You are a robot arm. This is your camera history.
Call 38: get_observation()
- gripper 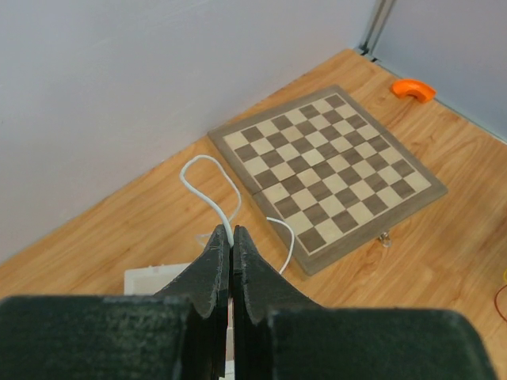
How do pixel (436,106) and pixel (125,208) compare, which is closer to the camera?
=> pixel (125,208)
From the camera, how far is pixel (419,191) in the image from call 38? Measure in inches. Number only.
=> 21.9
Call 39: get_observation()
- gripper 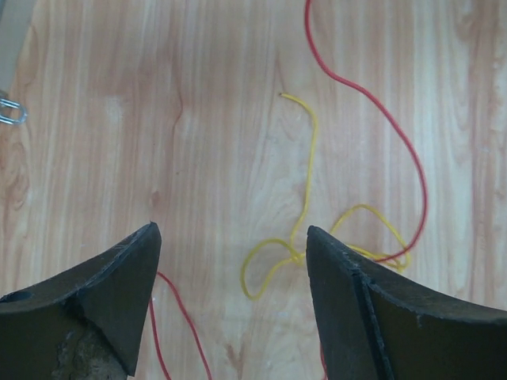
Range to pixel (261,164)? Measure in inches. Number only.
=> 8.5
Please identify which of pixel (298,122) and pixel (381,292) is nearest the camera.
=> pixel (381,292)
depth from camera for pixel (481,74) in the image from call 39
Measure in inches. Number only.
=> 8.3
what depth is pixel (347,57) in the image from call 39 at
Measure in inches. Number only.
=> 8.5
